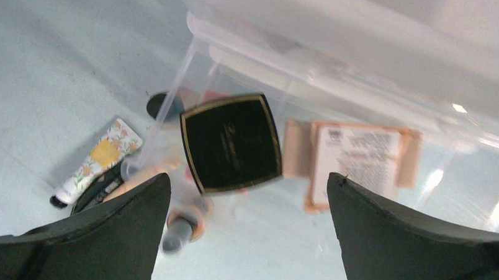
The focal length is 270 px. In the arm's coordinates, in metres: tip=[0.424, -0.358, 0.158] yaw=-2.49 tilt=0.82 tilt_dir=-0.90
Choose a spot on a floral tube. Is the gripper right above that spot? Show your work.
Floral tube: at (98, 159)
Going straight down, the gripper lands at: (250, 168)
Gap right in the image ~ -0.162 m
Gap up in the image ~ -0.003 m
Image right, in the arm's axes = (cos(yaw), sin(yaw)) = (cos(-2.49), sin(-2.49)) = (-0.795, -0.606)
Image up, in the arm's axes = (-sin(yaw), cos(yaw)) = (0.606, -0.795)
Move = gap right * image right + gap up * image up = -0.162 * (-0.795, -0.606) + (-0.003) * (0.606, -0.795) = (0.127, 0.101) m
Goal = tip + move = (0.424, -0.358) + (0.127, 0.101) = (0.551, -0.257) m
Distance to move = sqrt(0.127**2 + 0.101**2) = 0.162 m
Lined up (within 0.02 m)? 0.162 >= 0.02, so no
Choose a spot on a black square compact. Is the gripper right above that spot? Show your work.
Black square compact: at (230, 142)
Going straight down, the gripper lands at: (250, 168)
Gap right in the image ~ -0.014 m
Gap up in the image ~ 0.018 m
Image right, in the arm's axes = (cos(yaw), sin(yaw)) = (cos(-2.49), sin(-2.49)) = (-0.795, -0.606)
Image up, in the arm's axes = (-sin(yaw), cos(yaw)) = (0.606, -0.795)
Move = gap right * image right + gap up * image up = -0.014 * (-0.795, -0.606) + 0.018 * (0.606, -0.795) = (0.022, -0.006) m
Goal = tip + move = (0.424, -0.358) + (0.022, -0.006) = (0.446, -0.364) m
Distance to move = sqrt(0.022**2 + (-0.006)**2) = 0.023 m
Lined up (within 0.02 m)? 0.023 >= 0.02, so no
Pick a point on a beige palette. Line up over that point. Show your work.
Beige palette: at (358, 159)
Going straight down, the gripper lands at: (250, 168)
Gap right in the image ~ 0.079 m
Gap up in the image ~ 0.005 m
Image right, in the arm's axes = (cos(yaw), sin(yaw)) = (cos(-2.49), sin(-2.49)) = (-0.795, -0.606)
Image up, in the arm's axes = (-sin(yaw), cos(yaw)) = (0.606, -0.795)
Move = gap right * image right + gap up * image up = 0.079 * (-0.795, -0.606) + 0.005 * (0.606, -0.795) = (-0.060, -0.052) m
Goal = tip + move = (0.424, -0.358) + (-0.060, -0.052) = (0.364, -0.410) m
Distance to move = sqrt((-0.060)**2 + (-0.052)**2) = 0.079 m
Lined up to begin with (within 0.02 m)? 0.079 >= 0.02, so no
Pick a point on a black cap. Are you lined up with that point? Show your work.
Black cap: at (154, 105)
Going straight down, the gripper lands at: (250, 168)
Gap right in the image ~ -0.071 m
Gap up in the image ~ 0.045 m
Image right, in the arm's axes = (cos(yaw), sin(yaw)) = (cos(-2.49), sin(-2.49)) = (-0.795, -0.606)
Image up, in the arm's axes = (-sin(yaw), cos(yaw)) = (0.606, -0.795)
Move = gap right * image right + gap up * image up = -0.071 * (-0.795, -0.606) + 0.045 * (0.606, -0.795) = (0.084, 0.007) m
Goal = tip + move = (0.424, -0.358) + (0.084, 0.007) = (0.508, -0.351) m
Distance to move = sqrt(0.084**2 + 0.007**2) = 0.084 m
Lined up (within 0.02 m)? 0.084 >= 0.02, so no
